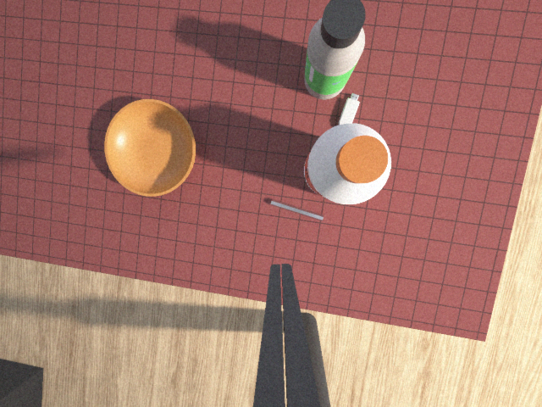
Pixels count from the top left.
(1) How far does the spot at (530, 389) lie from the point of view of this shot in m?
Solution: 0.896 m
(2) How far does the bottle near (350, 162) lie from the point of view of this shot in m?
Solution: 0.153 m
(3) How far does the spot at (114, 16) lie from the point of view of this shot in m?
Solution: 0.289 m
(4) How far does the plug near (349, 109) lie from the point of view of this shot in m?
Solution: 0.266 m
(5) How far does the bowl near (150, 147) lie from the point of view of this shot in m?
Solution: 0.295 m
